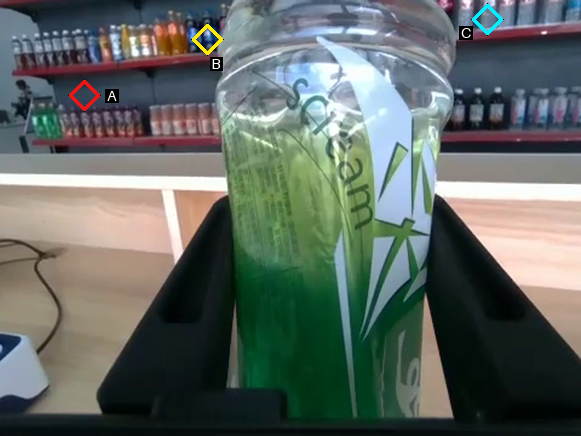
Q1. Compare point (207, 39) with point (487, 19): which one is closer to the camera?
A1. point (487, 19)

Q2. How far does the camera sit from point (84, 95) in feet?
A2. 8.2

